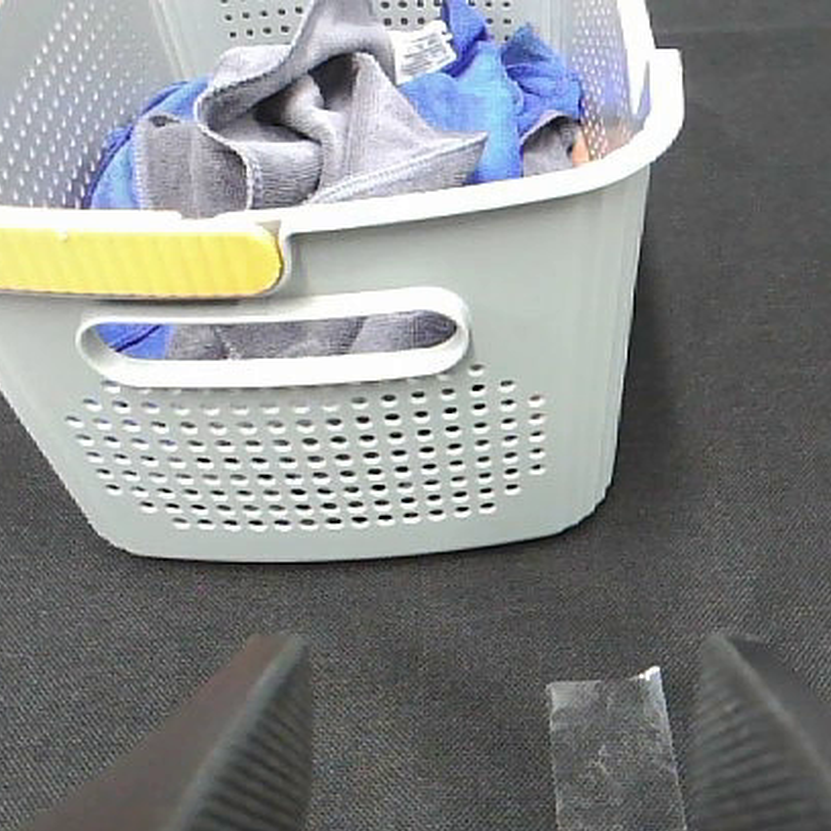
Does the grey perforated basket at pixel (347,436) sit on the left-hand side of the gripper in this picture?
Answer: Yep
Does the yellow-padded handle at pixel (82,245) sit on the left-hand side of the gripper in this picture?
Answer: Yep
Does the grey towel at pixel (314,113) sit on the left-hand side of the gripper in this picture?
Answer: Yep
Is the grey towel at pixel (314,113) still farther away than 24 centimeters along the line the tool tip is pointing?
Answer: Yep
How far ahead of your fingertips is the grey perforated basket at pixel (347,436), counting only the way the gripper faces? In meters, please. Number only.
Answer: 0.234
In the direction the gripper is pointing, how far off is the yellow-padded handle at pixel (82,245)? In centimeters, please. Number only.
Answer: 18.6
